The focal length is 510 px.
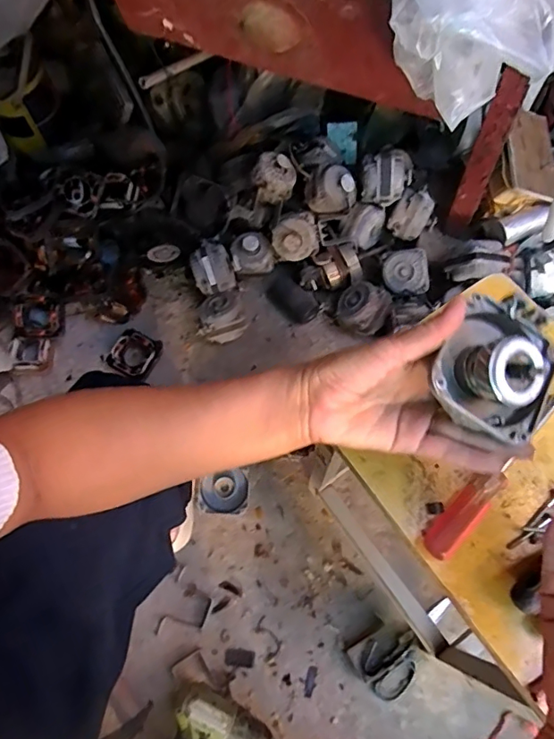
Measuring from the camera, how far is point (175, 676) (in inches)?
29.71

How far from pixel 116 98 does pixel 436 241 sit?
0.746 metres

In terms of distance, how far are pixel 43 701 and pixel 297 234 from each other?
0.748m

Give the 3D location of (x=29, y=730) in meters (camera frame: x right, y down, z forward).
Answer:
(-0.203, 0.295, 0.416)

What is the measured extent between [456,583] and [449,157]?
832mm

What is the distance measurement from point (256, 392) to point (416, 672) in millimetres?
630

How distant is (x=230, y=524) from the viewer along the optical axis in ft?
2.758

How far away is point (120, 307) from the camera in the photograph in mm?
941

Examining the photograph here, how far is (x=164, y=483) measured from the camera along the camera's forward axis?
36.5cm

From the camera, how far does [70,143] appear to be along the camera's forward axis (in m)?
1.065

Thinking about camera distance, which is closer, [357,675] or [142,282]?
[357,675]

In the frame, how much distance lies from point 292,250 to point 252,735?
759 mm

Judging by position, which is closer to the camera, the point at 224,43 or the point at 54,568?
the point at 54,568

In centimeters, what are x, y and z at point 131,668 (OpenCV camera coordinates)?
(-21.6, 44.6, 75.8)

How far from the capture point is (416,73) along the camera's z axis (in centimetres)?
34.4

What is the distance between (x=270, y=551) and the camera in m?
0.827

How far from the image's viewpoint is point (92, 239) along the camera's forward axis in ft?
3.047

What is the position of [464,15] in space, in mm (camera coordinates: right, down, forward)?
(101, -190, 273)

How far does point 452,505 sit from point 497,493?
4.2 centimetres

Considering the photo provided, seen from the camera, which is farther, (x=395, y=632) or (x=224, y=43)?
(x=395, y=632)

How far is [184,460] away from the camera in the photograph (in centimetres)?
35.2

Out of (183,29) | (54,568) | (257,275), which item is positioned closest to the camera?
(54,568)

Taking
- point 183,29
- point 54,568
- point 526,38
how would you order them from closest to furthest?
point 526,38 < point 54,568 < point 183,29
